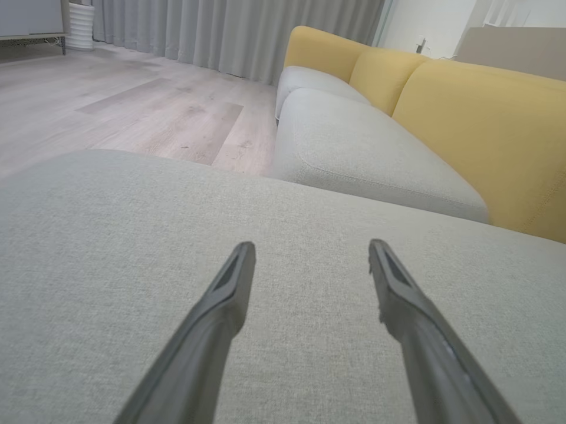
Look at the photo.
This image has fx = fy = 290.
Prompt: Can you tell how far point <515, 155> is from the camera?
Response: Around 0.730 m.

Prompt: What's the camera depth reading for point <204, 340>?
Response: About 0.068 m.

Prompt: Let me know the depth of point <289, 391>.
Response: Looks like 0.183 m.

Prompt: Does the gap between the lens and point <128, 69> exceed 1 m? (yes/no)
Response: Yes

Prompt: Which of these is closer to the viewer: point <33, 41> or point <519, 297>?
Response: Point <519, 297> is closer.

